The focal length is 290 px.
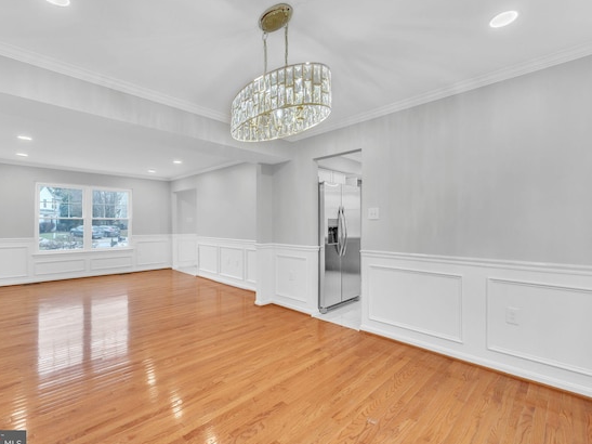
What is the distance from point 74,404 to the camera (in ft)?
6.81

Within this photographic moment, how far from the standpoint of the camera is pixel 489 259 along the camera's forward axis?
2.58 meters

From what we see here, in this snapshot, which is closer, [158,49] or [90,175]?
[158,49]

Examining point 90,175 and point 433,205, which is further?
point 90,175

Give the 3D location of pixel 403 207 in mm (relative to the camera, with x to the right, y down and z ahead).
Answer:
(1170, -158, 3134)

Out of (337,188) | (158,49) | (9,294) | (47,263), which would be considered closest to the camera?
(158,49)

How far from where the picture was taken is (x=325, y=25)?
6.34 ft

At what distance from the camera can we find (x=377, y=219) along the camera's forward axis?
11.0 feet

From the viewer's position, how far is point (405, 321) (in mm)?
3128

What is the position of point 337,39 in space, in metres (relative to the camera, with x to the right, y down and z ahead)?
(0.30, -1.31, 2.08)

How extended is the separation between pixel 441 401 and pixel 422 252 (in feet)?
4.45

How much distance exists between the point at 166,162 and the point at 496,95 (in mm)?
5651

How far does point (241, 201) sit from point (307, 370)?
3.86 metres

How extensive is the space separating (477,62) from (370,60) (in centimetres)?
90

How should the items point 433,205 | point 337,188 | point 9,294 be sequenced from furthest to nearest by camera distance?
1. point 9,294
2. point 337,188
3. point 433,205

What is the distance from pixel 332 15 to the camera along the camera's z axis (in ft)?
6.04

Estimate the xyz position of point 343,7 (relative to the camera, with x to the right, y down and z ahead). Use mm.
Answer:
(293, -1315, 1771)

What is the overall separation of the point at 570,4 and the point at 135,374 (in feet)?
13.5

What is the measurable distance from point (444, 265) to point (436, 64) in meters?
1.83

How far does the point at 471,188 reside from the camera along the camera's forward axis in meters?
2.69

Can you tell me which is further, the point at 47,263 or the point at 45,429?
the point at 47,263

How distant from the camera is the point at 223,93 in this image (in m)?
2.93

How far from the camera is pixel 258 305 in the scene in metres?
4.55
